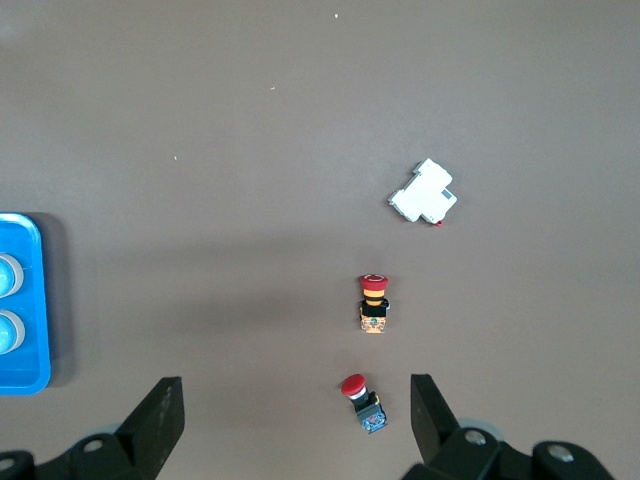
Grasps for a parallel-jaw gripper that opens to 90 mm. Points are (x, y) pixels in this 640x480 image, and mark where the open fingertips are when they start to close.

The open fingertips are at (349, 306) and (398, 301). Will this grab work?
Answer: Yes

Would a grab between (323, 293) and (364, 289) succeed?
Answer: No

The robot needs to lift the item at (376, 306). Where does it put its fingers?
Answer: [[353, 302], [394, 302]]

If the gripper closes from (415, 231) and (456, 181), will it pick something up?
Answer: Yes

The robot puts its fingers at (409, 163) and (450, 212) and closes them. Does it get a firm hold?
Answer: Yes

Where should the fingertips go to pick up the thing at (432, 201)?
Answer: [[404, 175], [448, 212]]

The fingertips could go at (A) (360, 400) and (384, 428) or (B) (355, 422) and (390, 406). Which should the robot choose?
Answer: B

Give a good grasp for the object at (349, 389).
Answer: [[348, 409], [382, 390]]

